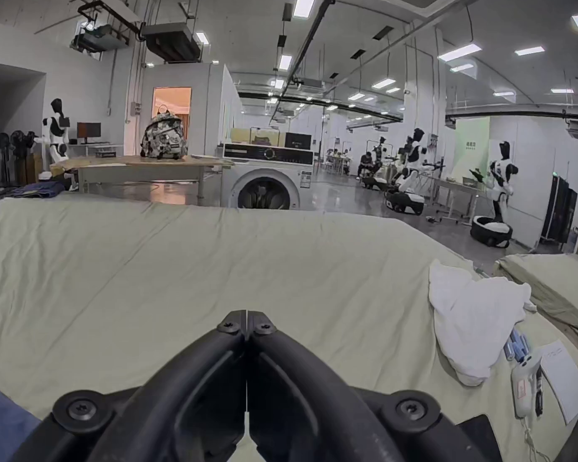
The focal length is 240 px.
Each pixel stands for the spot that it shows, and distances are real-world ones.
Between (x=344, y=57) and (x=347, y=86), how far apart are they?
1274 millimetres

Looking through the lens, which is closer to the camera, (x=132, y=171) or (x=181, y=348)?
(x=181, y=348)

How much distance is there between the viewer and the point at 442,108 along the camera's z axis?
538.7 centimetres

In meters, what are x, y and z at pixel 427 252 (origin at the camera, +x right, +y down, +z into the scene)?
(0.484, 0.081, 0.750)

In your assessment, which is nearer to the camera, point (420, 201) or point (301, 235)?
point (301, 235)

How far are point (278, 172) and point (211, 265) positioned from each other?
1.075 metres

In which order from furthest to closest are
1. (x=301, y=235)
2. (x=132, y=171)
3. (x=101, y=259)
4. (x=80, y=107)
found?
(x=80, y=107)
(x=132, y=171)
(x=301, y=235)
(x=101, y=259)

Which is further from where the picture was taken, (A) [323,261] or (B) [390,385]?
(A) [323,261]

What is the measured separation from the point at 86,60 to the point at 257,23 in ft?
17.593

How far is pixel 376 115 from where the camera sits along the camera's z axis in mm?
7095

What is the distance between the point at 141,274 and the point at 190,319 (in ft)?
0.561

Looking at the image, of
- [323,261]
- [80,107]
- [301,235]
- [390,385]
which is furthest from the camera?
[80,107]

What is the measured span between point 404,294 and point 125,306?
1.846ft

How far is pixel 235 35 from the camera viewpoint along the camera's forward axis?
20.767 ft

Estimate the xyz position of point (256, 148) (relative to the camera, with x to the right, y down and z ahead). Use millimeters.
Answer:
(-194, -517, 1423)

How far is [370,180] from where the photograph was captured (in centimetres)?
660.3

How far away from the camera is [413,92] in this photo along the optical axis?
5449 millimetres

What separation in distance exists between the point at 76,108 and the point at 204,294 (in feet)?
20.089

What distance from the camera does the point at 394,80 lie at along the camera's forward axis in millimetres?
6201

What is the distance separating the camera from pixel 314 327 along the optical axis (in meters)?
0.385

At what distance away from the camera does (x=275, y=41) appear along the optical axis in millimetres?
6693

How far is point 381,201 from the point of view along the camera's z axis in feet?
17.116

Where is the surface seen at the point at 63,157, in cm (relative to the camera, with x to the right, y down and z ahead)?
(-347.9, -109.2, 242.2)
